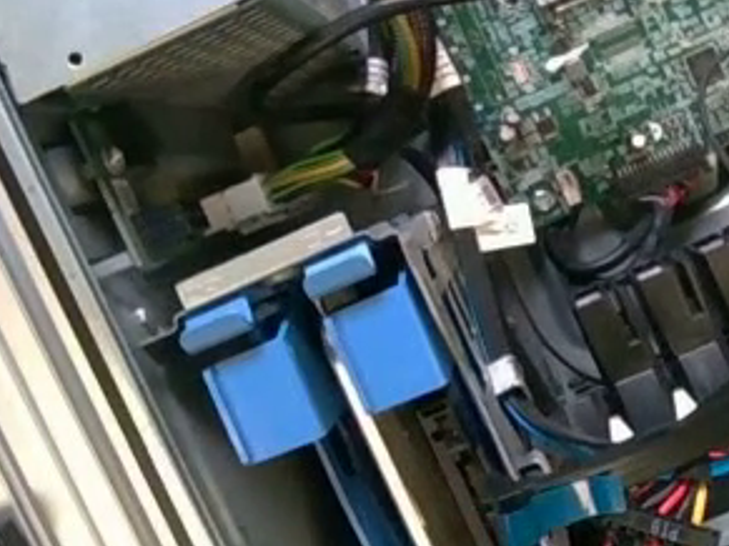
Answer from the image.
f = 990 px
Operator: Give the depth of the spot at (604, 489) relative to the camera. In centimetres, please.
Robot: approx. 19.4 cm
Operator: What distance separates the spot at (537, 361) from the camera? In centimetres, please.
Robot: approx. 36.7 cm
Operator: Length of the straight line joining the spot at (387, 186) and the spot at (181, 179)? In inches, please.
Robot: approx. 3.2 in
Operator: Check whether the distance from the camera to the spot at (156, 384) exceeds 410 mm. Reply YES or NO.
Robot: NO
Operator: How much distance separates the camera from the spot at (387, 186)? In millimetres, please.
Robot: approx. 339 mm
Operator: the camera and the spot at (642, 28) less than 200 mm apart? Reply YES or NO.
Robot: NO
